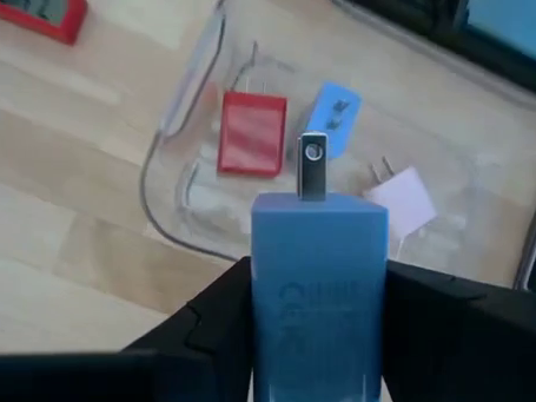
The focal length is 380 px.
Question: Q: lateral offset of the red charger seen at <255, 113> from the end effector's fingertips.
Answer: Left 1.0 inches.

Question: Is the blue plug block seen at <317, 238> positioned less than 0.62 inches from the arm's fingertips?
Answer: Nope.

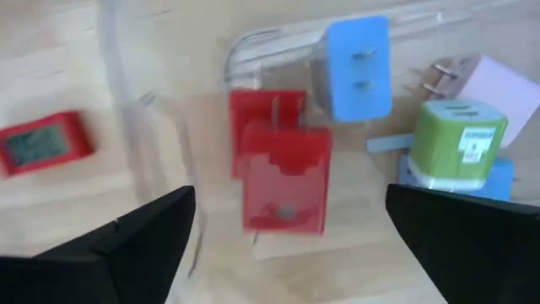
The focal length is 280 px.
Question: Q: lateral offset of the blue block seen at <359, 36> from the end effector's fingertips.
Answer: Right 1.2 inches.

